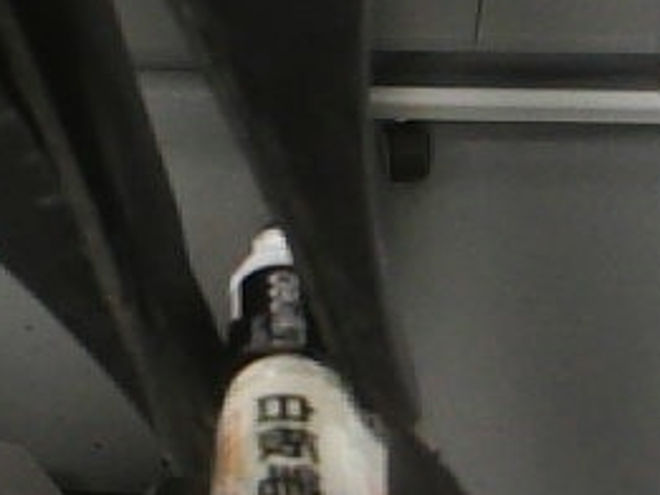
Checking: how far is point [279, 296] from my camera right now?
Point [279, 296] sits about 16 cm away.
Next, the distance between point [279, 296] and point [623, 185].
Roughly 112 cm.
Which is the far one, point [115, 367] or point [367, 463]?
Point [115, 367] sits farther back.
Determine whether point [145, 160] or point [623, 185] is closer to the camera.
Point [145, 160], by the look of it.
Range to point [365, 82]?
Point [365, 82] sits about 14 cm away.
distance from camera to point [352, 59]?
It's 14 cm away.
